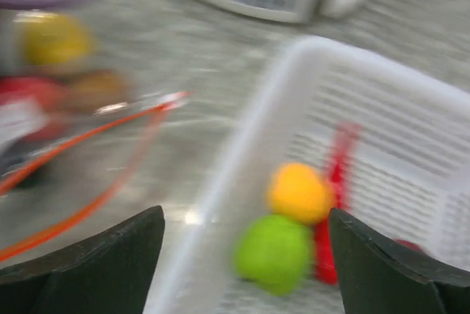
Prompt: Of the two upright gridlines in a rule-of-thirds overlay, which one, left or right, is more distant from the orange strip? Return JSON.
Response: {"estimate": "right"}

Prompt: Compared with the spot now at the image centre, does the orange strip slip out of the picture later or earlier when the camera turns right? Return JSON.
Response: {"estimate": "earlier"}

